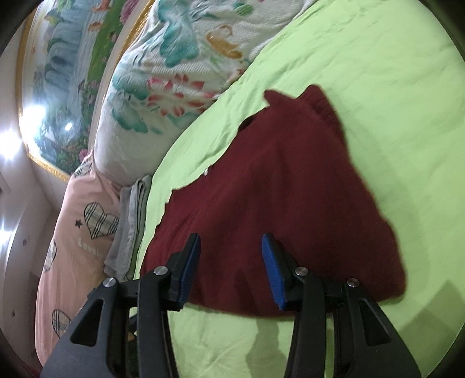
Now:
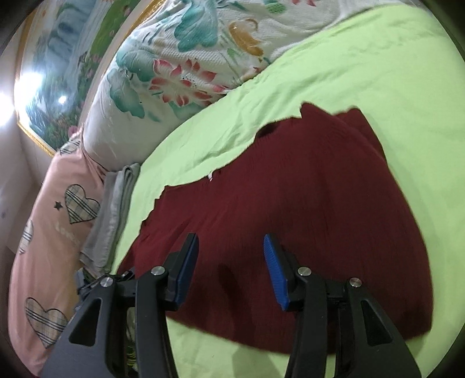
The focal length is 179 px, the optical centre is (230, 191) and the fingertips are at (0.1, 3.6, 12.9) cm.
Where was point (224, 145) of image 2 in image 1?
[218, 145]
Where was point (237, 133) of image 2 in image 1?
[228, 132]
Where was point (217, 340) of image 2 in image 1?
[224, 315]
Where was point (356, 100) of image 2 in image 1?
[319, 78]
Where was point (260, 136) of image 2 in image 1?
[241, 130]
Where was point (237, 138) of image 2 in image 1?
[228, 136]
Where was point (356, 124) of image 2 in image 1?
[312, 101]
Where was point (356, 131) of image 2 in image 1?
[312, 109]
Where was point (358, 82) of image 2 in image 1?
[322, 60]
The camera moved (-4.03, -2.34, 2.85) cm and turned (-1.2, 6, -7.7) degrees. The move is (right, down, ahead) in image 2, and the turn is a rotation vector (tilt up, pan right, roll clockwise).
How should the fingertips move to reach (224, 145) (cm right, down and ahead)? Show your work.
In image 1: (218, 145)
Lens distortion: small
With the camera's turn undone = (218, 145) rotated by (1.2, -6, 7.7) degrees = (206, 138)
Parallax in x = 206 - 224 = -18 px
Pixels from centre = 206 - 230 = -24 px
Depth = (focal length * move right - pixels from centre * move ahead) / parallax = (179 * (-4.03) - (-24) * 2.85) / (-18) = (-721.37 - (-68.4)) / (-18) = -652.97 / (-18) = 36.3 cm
Right of the camera ≈ -1.2 cm
Down from the camera ≈ -9.5 cm
Offset = (right, down, depth) - fingertips = (-1.2, -9.5, 36.3) - (0.1, 3.6, 12.9) = (-1.3, -13.1, 23.4) cm
Would the fingertips close on that exact spot? no
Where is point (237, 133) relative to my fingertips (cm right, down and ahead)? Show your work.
In image 1: (228, 132)
Lens distortion: small
With the camera's turn undone = (228, 132) rotated by (1.2, -6, 7.7) degrees = (217, 127)
Parallax in x = 217 - 237 = -20 px
Pixels from centre = 217 - 230 = -13 px
Depth = (focal length * move right - pixels from centre * move ahead) / parallax = (179 * (-4.03) - (-13) * 2.85) / (-20) = (-721.37 - (-37.05)) / (-20) = -684.32 / (-20) = 34.2 cm
Right of the camera ≈ 1.5 cm
Down from the camera ≈ -11.4 cm
Offset = (right, down, depth) - fingertips = (1.5, -11.4, 34.2) - (0.1, 3.6, 12.9) = (1.4, -15.0, 21.3) cm
Would the fingertips close on that exact spot? no
